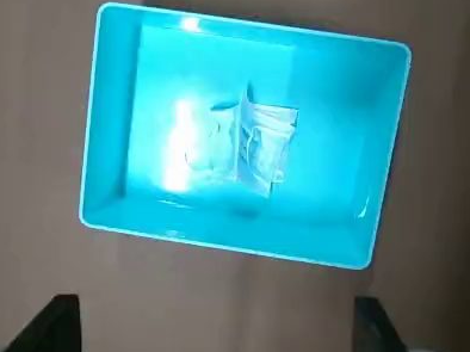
> Estimate the vertical offset, in the gripper frame, from the end-effector axis to the small pale used mask. (Unit: millimeters) Answer in a sentence.
From the hand camera's perspective, the small pale used mask is offset from the gripper centerline by 12mm up.
> How far away along the pointing direction is the blue box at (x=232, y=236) from the gripper fingertips, in millimeters? Answer in a sentence.
Ignoring sideways offset, the blue box is ahead of the fingertips along the gripper's axis by 363mm.
> How far does the TCP still need to travel forward to reach the level of the small pale used mask, in millimeters? Answer in a sentence.
The forward distance from the fingertips along the tool axis to the small pale used mask is 427mm.
